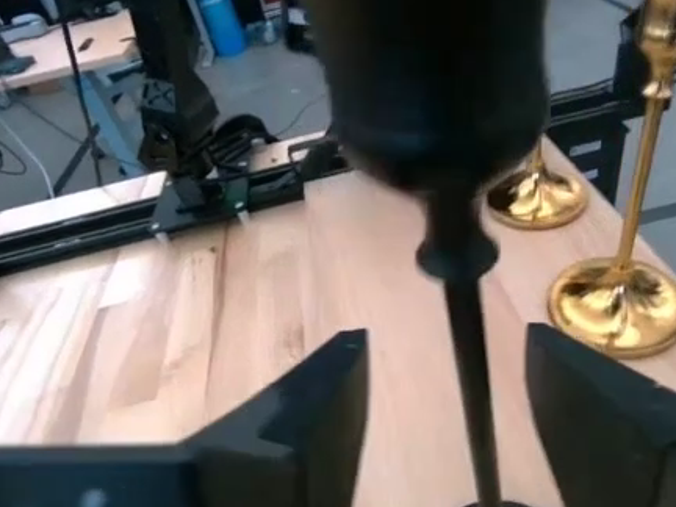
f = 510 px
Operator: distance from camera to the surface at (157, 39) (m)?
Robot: 0.558 m
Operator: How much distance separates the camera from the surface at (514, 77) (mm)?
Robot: 65 mm
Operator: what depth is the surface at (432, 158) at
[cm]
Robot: 6.8 cm
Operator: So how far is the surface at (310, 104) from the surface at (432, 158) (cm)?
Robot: 325.2 cm
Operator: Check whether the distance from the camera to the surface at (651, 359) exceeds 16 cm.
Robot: yep
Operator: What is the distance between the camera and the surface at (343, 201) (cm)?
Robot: 38.8 cm
